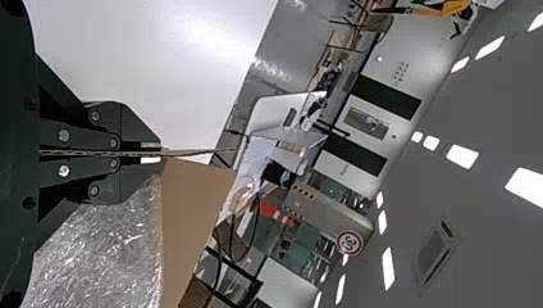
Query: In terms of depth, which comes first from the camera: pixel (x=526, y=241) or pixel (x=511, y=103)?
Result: pixel (x=526, y=241)
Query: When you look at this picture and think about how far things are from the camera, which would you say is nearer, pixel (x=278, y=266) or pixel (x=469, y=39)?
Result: pixel (x=469, y=39)
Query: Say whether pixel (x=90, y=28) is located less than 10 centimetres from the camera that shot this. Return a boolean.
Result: false
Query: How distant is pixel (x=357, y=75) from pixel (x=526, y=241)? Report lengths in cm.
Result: 833 centimetres
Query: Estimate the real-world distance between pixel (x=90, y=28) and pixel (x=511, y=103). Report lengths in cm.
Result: 525 centimetres
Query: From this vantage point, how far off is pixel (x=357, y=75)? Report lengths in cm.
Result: 990 centimetres
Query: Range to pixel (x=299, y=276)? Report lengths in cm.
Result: 1071 centimetres
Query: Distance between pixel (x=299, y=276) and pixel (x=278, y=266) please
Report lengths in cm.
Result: 87 centimetres
